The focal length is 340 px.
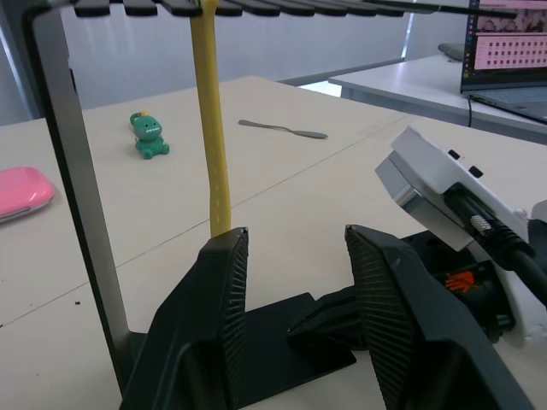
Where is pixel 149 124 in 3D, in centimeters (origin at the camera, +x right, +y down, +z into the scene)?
(-14.2, -10.0, 40.9)

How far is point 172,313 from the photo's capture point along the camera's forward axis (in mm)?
64

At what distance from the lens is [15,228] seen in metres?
0.287

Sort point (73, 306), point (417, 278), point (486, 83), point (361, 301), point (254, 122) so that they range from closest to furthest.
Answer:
point (417, 278) < point (361, 301) < point (73, 306) < point (254, 122) < point (486, 83)

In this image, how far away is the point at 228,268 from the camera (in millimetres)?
73

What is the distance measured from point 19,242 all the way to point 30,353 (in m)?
0.120

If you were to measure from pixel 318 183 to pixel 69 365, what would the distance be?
275mm

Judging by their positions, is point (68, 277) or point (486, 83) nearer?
point (68, 277)

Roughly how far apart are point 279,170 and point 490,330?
0.285 m

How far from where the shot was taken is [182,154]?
42.9 centimetres

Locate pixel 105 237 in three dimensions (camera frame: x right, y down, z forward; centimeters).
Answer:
(-5.5, 1.0, 11.5)

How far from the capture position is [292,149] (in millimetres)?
454

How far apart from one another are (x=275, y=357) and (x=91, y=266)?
12.6 cm

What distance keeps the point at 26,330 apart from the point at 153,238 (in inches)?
4.12

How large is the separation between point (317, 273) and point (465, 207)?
14.2 centimetres

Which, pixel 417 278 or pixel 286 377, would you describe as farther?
pixel 286 377

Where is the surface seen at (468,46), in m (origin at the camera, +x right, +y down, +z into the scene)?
(0.485, -0.382, 0.784)

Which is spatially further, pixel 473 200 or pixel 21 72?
pixel 21 72

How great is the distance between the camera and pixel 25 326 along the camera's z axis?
0.670 ft

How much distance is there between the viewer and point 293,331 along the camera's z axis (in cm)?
19.4

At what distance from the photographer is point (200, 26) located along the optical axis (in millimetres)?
89

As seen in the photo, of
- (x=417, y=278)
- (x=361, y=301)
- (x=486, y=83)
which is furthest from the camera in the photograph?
(x=486, y=83)

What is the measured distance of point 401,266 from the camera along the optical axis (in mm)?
70
